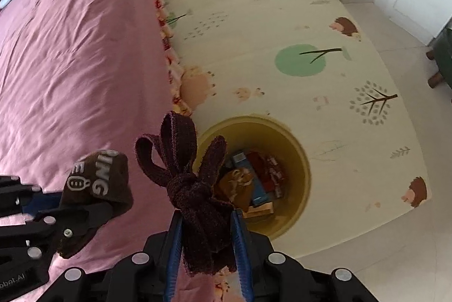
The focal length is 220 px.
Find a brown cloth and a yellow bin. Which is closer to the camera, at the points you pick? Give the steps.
Brown cloth: pixel (206, 237), depth ~ 10.9 cm
Yellow bin: pixel (255, 133), depth ~ 53.6 cm
Comparison: 10.9 < 53.6
Closer to the camera: brown cloth
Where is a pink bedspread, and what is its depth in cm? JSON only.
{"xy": [69, 65], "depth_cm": 31.1}
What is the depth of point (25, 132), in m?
0.310
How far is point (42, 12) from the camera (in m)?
0.410
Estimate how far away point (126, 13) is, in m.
0.377
